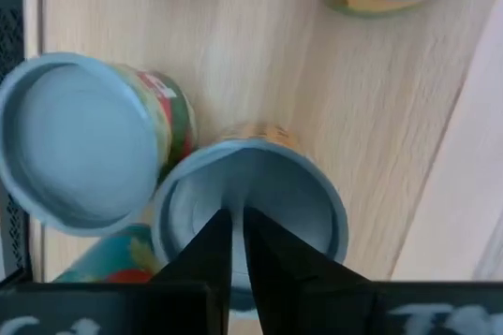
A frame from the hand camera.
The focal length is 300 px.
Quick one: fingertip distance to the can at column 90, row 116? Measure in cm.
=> 6.6 centimetres.
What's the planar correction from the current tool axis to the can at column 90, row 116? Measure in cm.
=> 5.4 centimetres to the left, 3.5 centimetres up.
